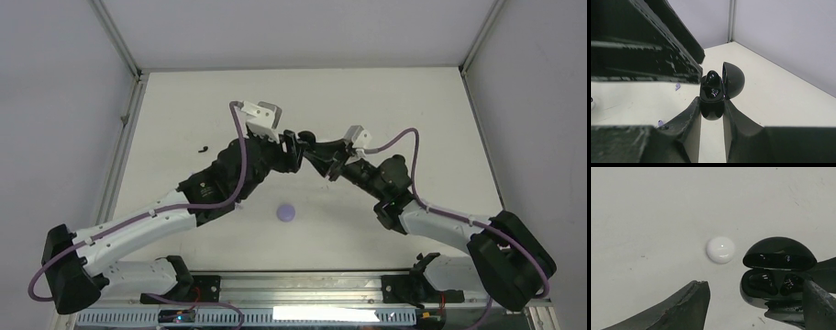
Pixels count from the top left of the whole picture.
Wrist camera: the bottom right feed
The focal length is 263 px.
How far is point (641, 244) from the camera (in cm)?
43.3
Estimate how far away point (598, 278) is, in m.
0.391
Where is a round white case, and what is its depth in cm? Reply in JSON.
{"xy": [720, 250], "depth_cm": 44.1}
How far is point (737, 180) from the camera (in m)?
0.551
